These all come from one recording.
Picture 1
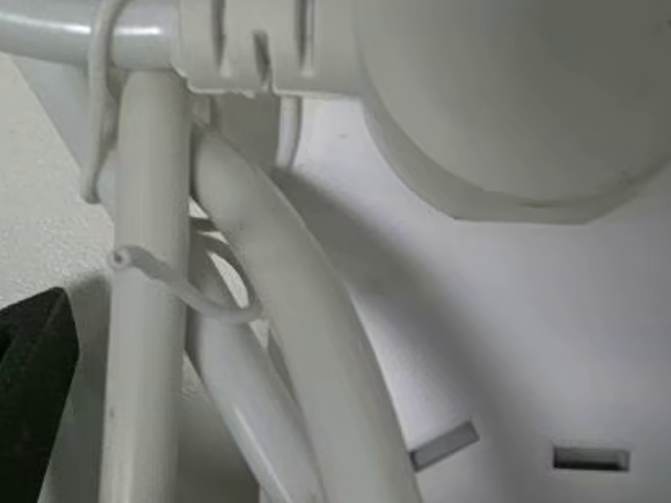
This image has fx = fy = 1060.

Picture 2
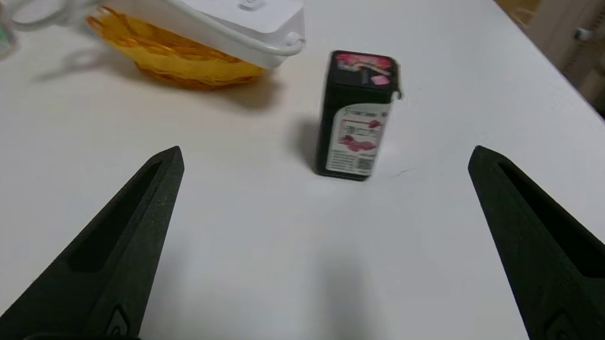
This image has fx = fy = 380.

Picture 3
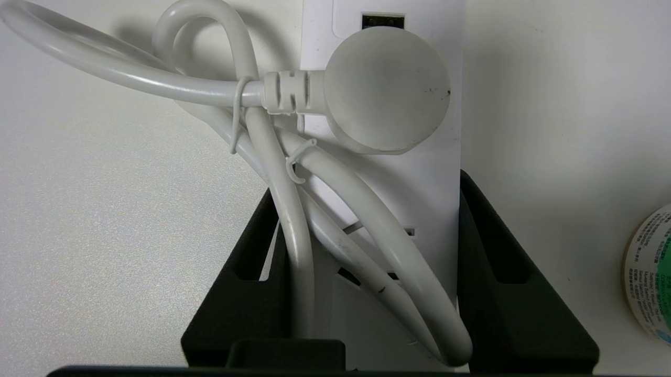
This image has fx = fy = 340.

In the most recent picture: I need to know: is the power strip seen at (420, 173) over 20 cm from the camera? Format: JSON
{"estimate": false}
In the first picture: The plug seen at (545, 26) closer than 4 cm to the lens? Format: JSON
{"estimate": false}
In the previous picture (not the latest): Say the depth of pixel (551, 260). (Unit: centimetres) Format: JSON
{"estimate_cm": 7.8}
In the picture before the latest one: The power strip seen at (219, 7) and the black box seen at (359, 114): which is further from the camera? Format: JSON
{"estimate": "power strip"}
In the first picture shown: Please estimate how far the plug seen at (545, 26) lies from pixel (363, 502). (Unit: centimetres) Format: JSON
{"estimate_cm": 4.2}
